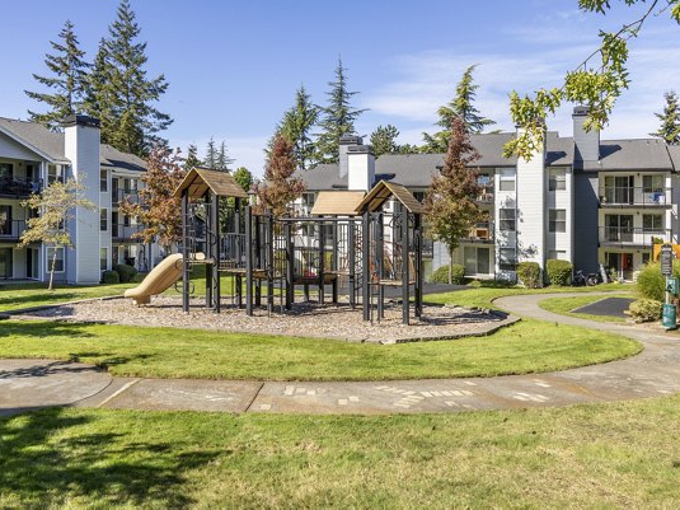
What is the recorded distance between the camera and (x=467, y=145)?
40.0 meters

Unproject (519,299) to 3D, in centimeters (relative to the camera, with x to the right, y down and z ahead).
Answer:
(921, 229, 2969)

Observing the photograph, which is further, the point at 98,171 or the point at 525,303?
the point at 98,171

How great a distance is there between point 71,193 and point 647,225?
135 feet

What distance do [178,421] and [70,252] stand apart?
35.1 m

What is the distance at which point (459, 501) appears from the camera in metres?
5.41

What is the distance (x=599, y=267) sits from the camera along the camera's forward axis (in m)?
44.1

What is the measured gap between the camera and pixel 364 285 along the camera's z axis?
57.6 ft

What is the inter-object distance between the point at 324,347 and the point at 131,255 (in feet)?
131

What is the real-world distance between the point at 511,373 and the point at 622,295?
74.6 ft

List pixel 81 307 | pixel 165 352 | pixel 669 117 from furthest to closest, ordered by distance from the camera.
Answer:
pixel 669 117 > pixel 81 307 > pixel 165 352

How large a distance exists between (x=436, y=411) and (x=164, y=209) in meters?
29.9

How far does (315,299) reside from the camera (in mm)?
24732

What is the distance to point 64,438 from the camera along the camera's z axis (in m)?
6.70

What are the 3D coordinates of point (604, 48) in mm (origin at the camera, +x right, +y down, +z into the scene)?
(2973, -2317, 6521)

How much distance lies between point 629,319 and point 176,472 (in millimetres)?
19828

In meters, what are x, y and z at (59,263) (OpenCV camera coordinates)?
(-19.10, 0.61, 38.53)

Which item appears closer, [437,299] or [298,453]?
[298,453]

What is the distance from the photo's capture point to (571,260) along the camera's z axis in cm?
4285

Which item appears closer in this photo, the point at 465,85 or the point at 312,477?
the point at 312,477

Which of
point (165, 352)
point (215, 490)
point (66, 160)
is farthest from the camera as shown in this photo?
point (66, 160)

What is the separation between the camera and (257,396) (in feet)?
28.9

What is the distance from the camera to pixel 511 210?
43471mm
